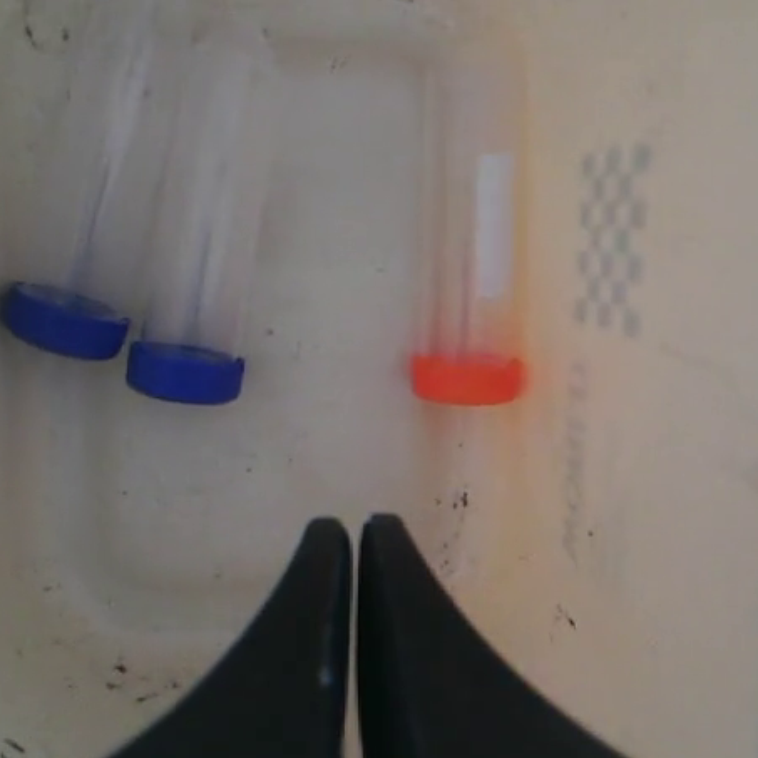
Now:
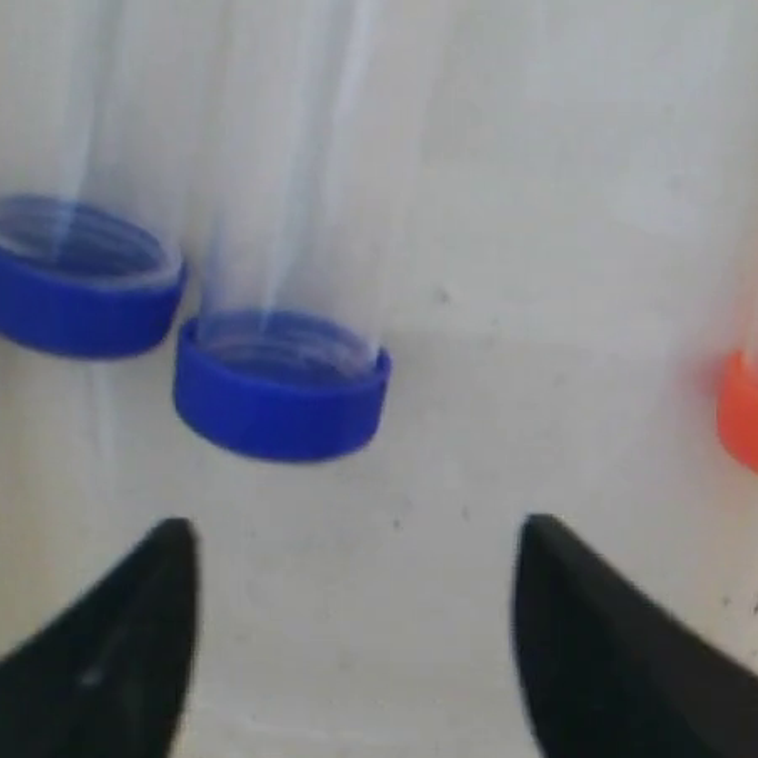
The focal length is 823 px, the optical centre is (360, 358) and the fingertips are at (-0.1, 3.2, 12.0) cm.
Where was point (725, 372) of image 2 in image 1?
[412, 361]
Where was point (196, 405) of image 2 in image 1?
[143, 373]
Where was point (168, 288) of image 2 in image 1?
[122, 323]
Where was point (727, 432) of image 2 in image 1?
[416, 386]
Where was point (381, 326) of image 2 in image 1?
[239, 344]
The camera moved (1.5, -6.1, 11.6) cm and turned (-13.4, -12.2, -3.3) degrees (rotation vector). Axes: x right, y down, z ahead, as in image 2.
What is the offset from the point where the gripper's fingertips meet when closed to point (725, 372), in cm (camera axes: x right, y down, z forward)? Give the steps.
Match in image 1: (412, 361)
Lens distortion: small
With the camera's turn undone = (412, 361) rotated by (13.4, 12.2, 3.3) degrees = (603, 169)
Parallax in y = 169 − 372 = -203 px
Pixels from centre = 169 − 358 = -189 px
Depth = (focal length × move down − pixels from centre × move ahead) / parallax = (823 × (-6.1) − (-189) × 11.6) / (-203) = (-5020.3 − (-2192.4)) / (-203) = -2827.9 / (-203) = 13.9 cm
Right of the camera = (x − centre x) × depth / focal length = (725 − 360) × 13.9 / 823 = 6.2 cm
Down from the camera = (y − centre y) × depth / focal length = (372 − 358) × 13.9 / 823 = 0.2 cm
Offset = (right, down, depth) − fingertips = (6.2, 0.2, 13.9) − (-0.1, 3.2, 12.0) = (6.3, -3.0, 1.9) cm
Between the fingers? no
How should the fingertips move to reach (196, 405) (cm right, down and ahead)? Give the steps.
Match in image 1: (143, 373)
Lens distortion: small
With the camera's turn undone = (143, 373) rotated by (13.4, 12.2, 3.3) degrees = (326, 172)
Parallax in y = 172 − 405 = -233 px
Pixels from centre = 172 − 358 = -186 px
Depth = (focal length × move down − pixels from centre × move ahead) / parallax = (823 × (-6.1) − (-186) × 11.6) / (-233) = (-5020.3 − (-2157.6)) / (-233) = -2862.7 / (-233) = 12.3 cm
Right of the camera = (x − centre x) × depth / focal length = (196 − 360) × 12.3 / 823 = -2.5 cm
Down from the camera = (y − centre y) × depth / focal length = (405 − 358) × 12.3 / 823 = 0.7 cm
Offset = (right, down, depth) − fingertips = (-2.5, 0.7, 12.3) − (-0.1, 3.2, 12.0) = (-2.4, -2.5, 0.3) cm
Between the fingers? no
